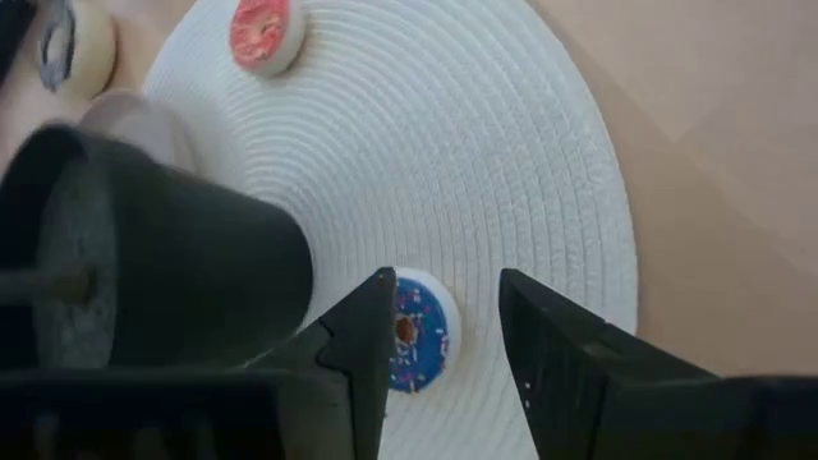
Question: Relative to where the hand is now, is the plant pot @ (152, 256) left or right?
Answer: left

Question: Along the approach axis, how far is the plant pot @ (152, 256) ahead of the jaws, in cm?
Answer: 2.2

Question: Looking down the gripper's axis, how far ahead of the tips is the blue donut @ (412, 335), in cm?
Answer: 3.9

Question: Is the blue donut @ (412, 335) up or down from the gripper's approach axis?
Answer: down

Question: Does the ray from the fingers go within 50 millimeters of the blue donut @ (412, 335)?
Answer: yes

